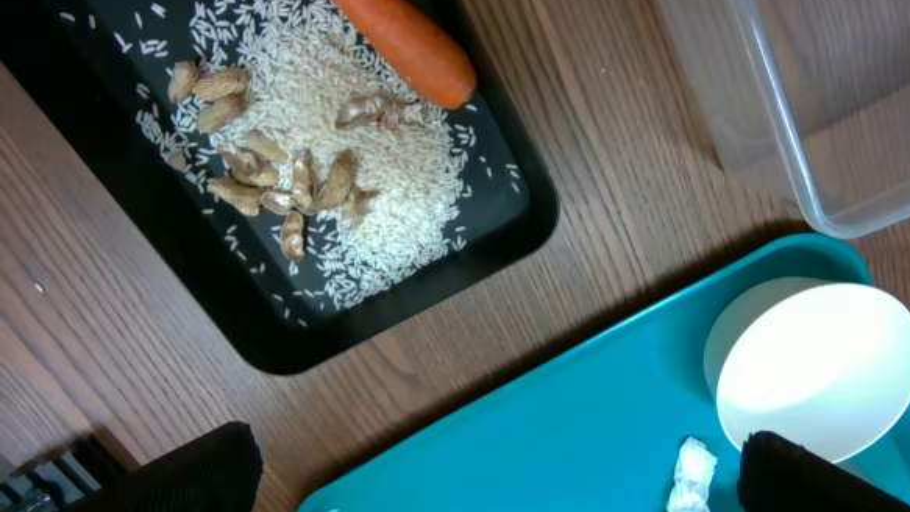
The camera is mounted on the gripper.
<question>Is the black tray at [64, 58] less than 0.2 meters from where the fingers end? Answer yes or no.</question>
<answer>No.</answer>
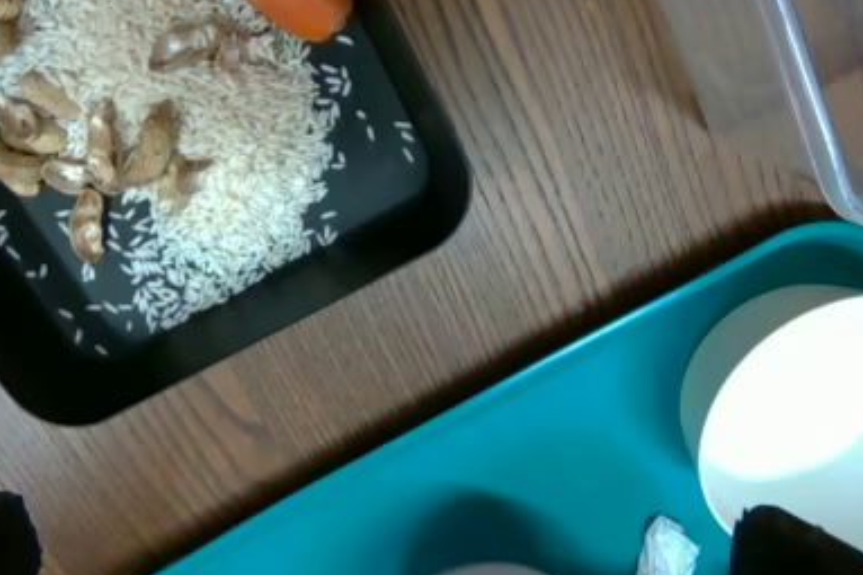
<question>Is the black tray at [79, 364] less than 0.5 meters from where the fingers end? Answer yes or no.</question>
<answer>Yes.</answer>
